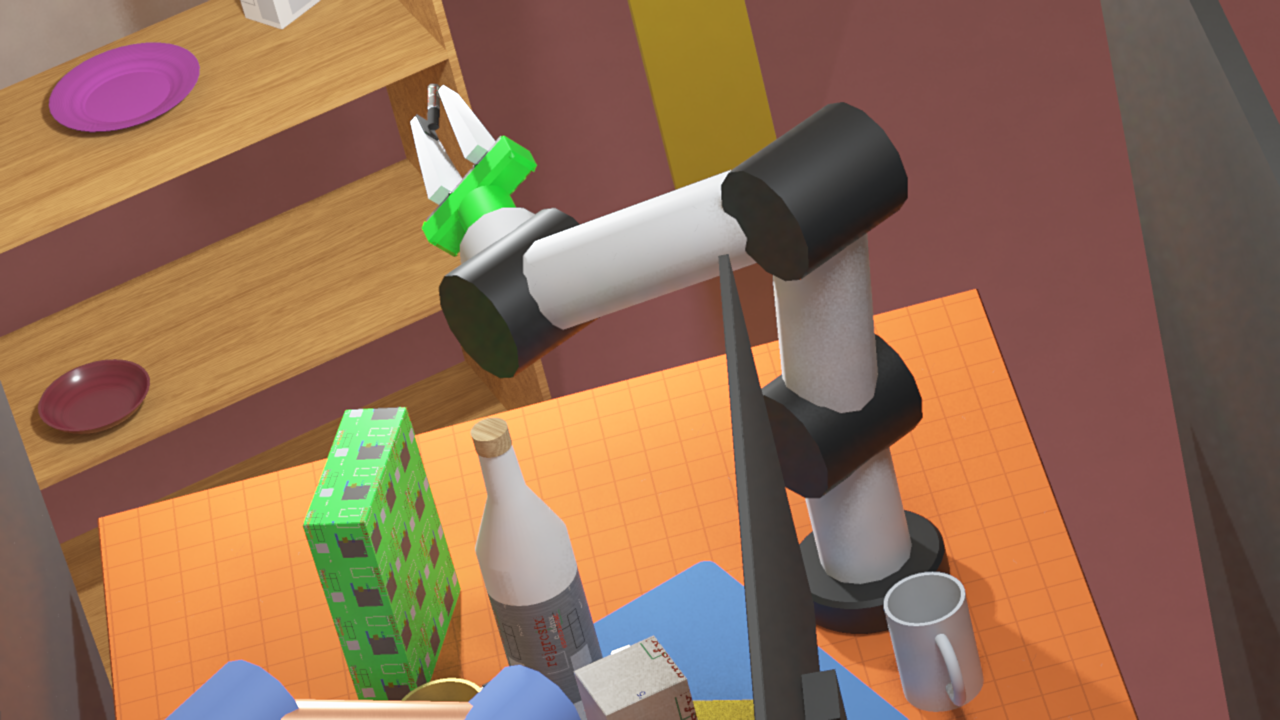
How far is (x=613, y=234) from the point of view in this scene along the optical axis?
3.773 m

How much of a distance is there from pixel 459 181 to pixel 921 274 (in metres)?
1.576

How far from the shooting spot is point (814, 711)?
3.402m

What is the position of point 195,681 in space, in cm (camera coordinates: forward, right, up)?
(404.1, -38.1, -27.5)

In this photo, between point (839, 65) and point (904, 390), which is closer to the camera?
point (904, 390)

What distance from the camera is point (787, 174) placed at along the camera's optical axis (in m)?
3.623

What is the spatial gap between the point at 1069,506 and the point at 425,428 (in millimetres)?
801

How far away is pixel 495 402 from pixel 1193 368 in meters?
1.508

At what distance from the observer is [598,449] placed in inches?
164.78

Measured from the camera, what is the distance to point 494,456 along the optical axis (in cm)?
372.1

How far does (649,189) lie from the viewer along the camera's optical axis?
5.806 meters

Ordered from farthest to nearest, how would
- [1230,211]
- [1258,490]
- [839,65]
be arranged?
[839,65] → [1258,490] → [1230,211]

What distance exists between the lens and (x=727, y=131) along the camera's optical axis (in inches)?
221.55

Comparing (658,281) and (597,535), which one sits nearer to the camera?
(658,281)

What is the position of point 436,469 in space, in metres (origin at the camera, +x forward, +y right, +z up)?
(4.212, -0.182, -0.098)

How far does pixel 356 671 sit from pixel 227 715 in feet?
1.466

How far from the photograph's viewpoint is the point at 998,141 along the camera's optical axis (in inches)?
225.62
